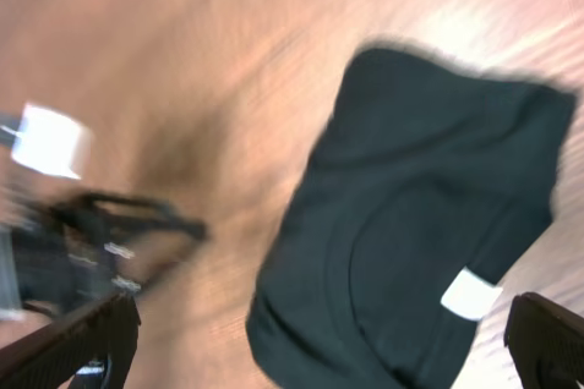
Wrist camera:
the black garment at 419,204 left/right of gripper - right
the small pale label at 470,295 lateral offset from jaws - right by 10.6 cm
fingertip plane to the small pale label at 470,295 - 15.0 cm
the black garment at 419,204 approach-axis distance ahead of gripper - 18.5 cm
